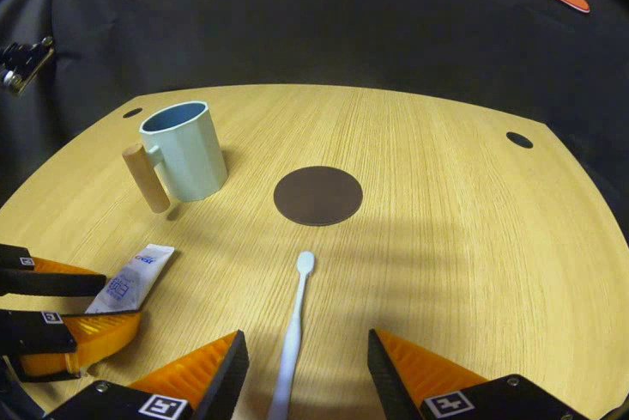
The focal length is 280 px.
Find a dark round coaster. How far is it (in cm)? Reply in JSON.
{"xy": [317, 193], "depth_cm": 27.7}
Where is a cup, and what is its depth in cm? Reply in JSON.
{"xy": [180, 148], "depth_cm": 23.4}
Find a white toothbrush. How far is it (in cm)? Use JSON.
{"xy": [305, 262], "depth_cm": 21.6}
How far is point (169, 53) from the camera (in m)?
0.526
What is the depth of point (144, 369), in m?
0.153
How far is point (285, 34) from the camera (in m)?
0.447
